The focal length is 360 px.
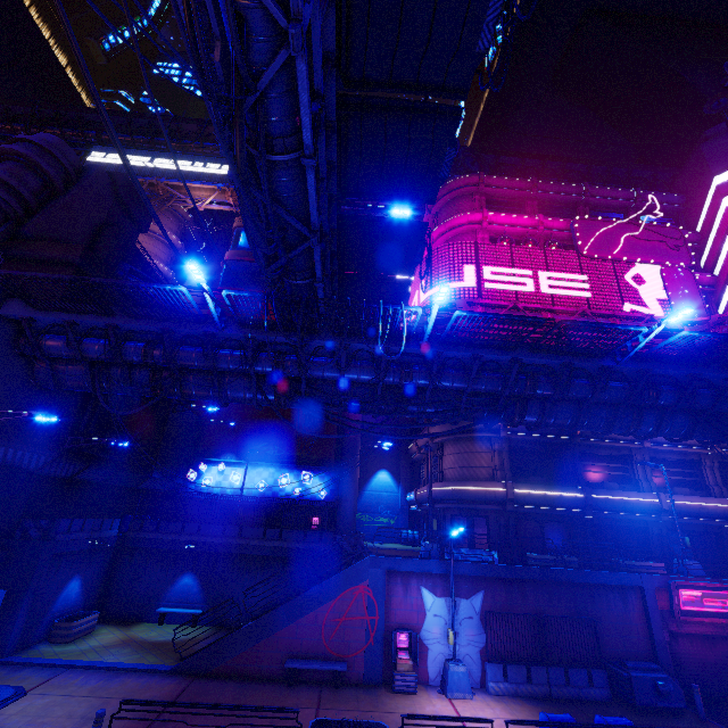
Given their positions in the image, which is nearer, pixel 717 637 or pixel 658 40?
pixel 717 637

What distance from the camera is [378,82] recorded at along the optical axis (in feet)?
38.2

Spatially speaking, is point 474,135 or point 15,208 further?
point 474,135

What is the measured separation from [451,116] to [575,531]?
2457 cm

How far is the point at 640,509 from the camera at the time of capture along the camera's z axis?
23453mm

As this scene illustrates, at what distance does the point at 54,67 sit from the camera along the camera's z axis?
6838 cm

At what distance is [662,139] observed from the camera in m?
45.8

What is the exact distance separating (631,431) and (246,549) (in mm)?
21399

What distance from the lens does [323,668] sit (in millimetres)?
14398

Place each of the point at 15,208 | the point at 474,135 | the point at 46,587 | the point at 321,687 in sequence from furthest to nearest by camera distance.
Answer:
the point at 474,135
the point at 15,208
the point at 46,587
the point at 321,687

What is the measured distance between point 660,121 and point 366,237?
2041 inches

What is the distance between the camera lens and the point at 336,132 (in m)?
12.7

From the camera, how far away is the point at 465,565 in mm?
16766

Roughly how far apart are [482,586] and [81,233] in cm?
2973

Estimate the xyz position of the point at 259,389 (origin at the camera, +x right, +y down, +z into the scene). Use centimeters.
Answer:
(-418, 103, 1462)

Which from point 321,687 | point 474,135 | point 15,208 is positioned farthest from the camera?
point 474,135

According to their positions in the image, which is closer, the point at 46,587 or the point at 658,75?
the point at 46,587

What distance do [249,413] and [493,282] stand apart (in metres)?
23.4

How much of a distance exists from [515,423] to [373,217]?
11209 millimetres

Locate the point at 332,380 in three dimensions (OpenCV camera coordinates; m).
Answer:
(-1.29, 0.68, 15.03)

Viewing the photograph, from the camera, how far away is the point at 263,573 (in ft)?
71.2

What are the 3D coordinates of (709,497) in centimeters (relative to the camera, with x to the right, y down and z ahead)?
(2285, 885, 2409)

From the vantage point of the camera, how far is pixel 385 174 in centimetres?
1477
